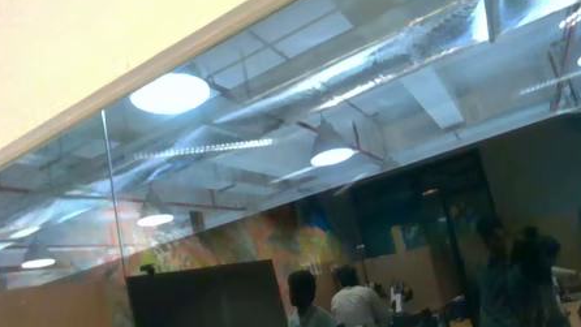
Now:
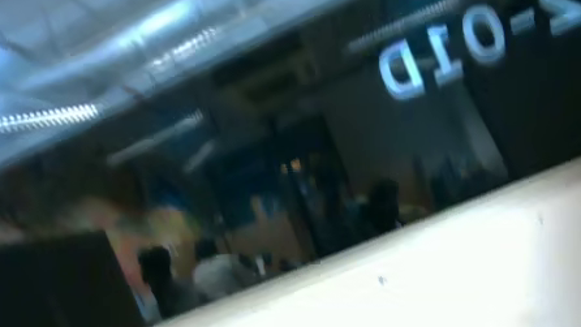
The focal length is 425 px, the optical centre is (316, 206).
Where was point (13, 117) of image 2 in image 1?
[209, 146]
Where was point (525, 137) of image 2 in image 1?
out of view
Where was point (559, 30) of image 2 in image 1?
out of view
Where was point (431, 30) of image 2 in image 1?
out of view
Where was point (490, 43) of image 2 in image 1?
out of view
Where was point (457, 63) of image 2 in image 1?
out of view
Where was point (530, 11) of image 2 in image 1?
out of view
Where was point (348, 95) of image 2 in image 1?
[545, 214]
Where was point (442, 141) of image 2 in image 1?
out of view
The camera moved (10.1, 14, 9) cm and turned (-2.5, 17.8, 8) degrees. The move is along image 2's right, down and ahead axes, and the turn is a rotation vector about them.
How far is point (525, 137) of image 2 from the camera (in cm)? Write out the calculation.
In image 1: out of view, so can't triangulate
Estimated depth ≈ 71.8 cm
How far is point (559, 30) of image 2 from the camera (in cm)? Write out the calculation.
In image 1: out of view, so can't triangulate
Estimated depth ≈ 70.6 cm
